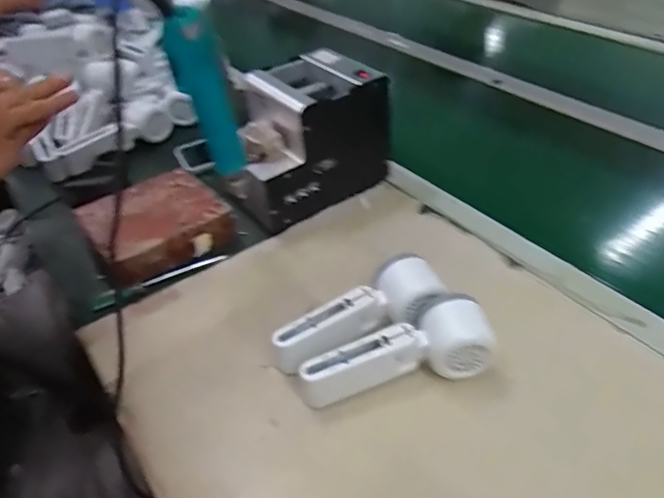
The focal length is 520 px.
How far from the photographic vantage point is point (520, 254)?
1.858ft

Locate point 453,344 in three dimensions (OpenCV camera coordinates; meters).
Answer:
(0.101, 0.079, 0.433)

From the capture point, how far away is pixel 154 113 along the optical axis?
2.516 ft

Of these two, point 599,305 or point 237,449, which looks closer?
point 237,449

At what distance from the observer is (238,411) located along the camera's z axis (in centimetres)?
44.5

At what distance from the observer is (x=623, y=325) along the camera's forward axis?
0.48 metres

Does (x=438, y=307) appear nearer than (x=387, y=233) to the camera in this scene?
Yes

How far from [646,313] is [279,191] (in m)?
0.39

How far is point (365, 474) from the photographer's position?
395 millimetres

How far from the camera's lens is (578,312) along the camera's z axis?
49.9cm

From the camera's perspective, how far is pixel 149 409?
0.44m

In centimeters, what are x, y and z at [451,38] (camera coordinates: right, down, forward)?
(38.8, -68.3, 169.5)

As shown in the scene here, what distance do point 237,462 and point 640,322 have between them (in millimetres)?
379

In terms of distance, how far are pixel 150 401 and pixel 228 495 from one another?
0.362ft

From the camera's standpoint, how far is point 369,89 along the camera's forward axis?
0.58 metres

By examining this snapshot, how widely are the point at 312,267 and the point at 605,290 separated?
0.30 metres

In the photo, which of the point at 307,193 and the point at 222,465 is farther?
the point at 307,193

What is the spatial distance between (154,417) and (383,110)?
405 mm

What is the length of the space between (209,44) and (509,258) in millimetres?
367

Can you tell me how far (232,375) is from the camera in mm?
475

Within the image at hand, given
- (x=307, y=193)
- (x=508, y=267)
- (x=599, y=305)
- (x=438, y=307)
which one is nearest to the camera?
(x=438, y=307)

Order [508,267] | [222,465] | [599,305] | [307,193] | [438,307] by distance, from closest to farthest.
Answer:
[222,465], [438,307], [599,305], [508,267], [307,193]

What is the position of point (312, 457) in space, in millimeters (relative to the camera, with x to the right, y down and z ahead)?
(-16, 164, 409)
